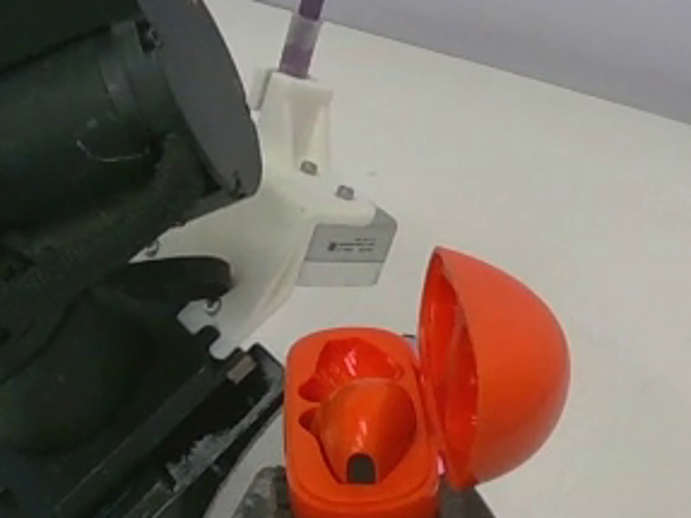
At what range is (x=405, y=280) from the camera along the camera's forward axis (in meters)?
0.529

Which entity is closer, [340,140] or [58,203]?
[58,203]

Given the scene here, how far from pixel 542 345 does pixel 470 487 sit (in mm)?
23

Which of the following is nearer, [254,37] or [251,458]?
[251,458]

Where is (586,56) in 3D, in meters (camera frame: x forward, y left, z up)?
(0.708, -0.178, 0.147)

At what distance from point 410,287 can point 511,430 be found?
0.404 meters

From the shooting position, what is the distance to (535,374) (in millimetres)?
121

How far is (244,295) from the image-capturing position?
29.1 cm

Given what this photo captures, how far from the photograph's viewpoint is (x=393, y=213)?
0.586 meters

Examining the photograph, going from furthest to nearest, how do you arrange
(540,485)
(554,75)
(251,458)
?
(554,75) → (540,485) → (251,458)

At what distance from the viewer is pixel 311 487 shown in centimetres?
11.9

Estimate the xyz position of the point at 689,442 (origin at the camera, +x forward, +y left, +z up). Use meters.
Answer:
(0.414, -0.157, -0.083)

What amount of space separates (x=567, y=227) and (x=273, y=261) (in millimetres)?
312

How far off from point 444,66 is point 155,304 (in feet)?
1.670

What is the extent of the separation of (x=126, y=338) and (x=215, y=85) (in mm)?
91

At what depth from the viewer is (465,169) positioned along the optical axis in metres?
0.624

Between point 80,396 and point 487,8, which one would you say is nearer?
point 80,396

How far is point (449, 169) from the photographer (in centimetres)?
62.6

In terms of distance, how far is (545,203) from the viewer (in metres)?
0.585

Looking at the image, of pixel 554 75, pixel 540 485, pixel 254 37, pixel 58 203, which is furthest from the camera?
pixel 254 37

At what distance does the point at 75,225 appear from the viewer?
0.687ft

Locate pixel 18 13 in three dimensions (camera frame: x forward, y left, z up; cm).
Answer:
(19.2, 6.4, 4.7)
